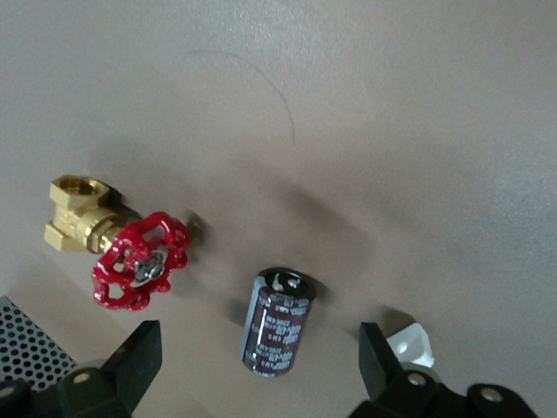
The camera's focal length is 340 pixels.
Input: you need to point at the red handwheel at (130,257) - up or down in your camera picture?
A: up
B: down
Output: A
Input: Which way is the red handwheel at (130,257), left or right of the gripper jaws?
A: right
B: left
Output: B
